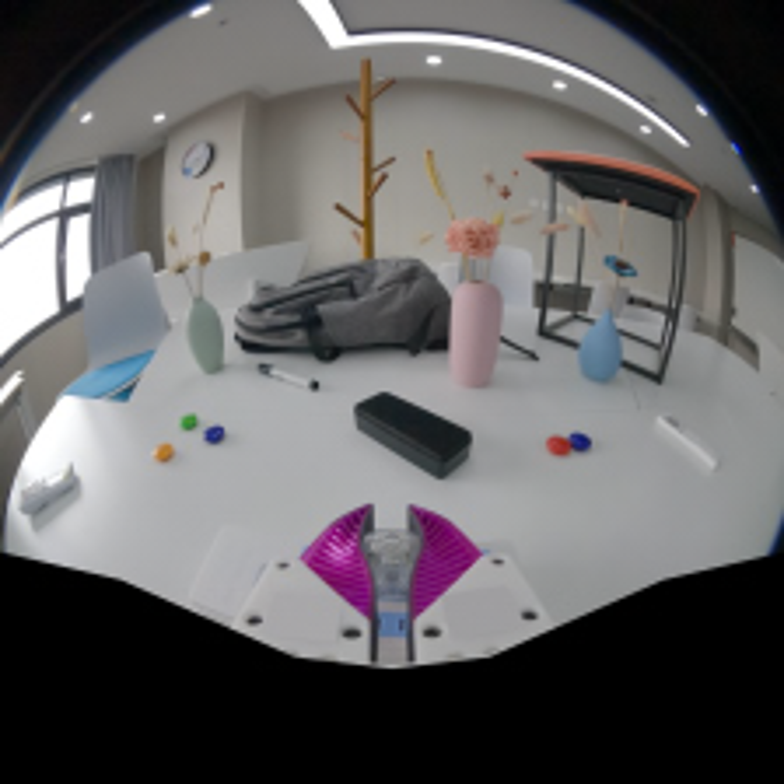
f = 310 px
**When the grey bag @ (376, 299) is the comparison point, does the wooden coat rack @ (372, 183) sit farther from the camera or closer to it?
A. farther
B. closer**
A

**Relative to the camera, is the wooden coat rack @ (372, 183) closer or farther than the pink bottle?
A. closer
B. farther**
B

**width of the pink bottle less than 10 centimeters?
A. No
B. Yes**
B

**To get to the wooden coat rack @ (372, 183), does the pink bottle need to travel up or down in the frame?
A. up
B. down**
A

